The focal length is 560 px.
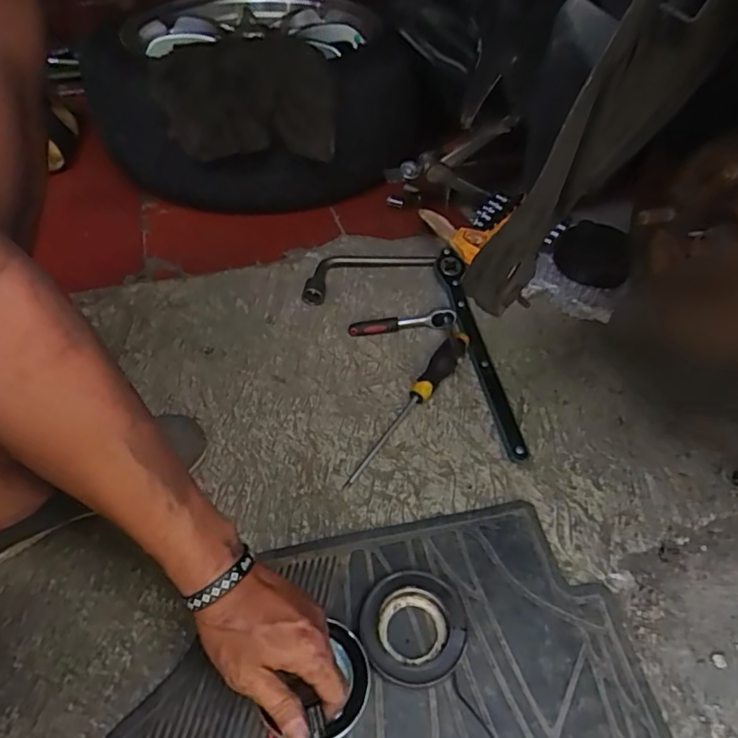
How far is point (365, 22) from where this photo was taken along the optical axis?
1.091 meters

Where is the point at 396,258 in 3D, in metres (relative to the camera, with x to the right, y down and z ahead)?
(0.042, -0.166, 0.832)

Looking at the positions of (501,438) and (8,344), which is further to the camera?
(501,438)

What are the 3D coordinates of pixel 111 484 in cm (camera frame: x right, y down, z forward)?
(-16.0, 7.2, 34.6)

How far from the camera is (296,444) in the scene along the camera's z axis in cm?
64.3

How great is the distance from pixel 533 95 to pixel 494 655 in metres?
0.627

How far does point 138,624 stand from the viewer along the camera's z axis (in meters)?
0.505

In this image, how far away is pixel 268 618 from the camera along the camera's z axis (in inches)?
14.82

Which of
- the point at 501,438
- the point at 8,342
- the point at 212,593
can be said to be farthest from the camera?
the point at 501,438

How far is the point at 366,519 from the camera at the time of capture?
1.926 feet

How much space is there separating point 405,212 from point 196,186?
34.4 cm

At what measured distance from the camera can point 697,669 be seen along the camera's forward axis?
0.512m

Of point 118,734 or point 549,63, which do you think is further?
point 549,63

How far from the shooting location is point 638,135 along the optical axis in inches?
16.03

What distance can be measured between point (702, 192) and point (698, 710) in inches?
17.26

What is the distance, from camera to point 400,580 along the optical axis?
51.4cm

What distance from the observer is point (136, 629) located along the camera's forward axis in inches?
19.81

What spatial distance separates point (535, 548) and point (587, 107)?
1.411ft

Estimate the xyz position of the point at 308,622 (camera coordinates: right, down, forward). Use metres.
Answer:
(-0.042, 0.174, 0.381)

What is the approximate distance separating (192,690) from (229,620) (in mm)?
156

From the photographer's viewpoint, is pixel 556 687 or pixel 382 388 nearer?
pixel 556 687

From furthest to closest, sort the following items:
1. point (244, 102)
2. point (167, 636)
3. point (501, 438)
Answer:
point (244, 102)
point (501, 438)
point (167, 636)

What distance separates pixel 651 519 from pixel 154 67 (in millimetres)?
915
